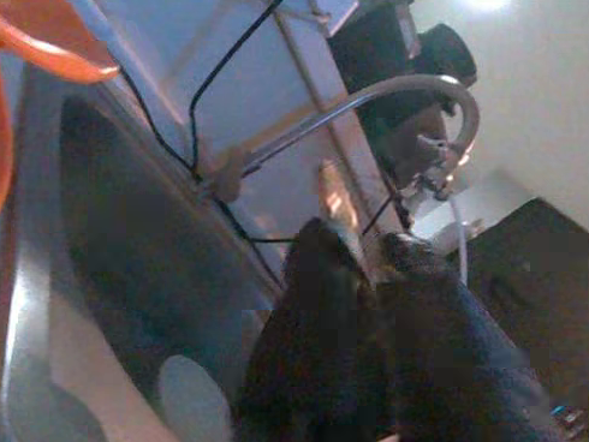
If I drew a straight line from pixel (224, 220) to pixel (51, 65), how long would it be? Measure in millimeters.
Answer: 495 millimeters
Could you estimate how far pixel (233, 177) is from the camera? Measure in millimeters.
Answer: 573 millimeters
Pixel (287, 118) is how far from the camera? Measure in millimeters.
Answer: 582 millimeters
how much deeper in the frame is pixel (224, 220) than pixel (194, 24)
Measure in millimeters.
Answer: 109 millimeters
Estimate depth: pixel (132, 135). Measure in millimeters.
Answer: 490 millimeters
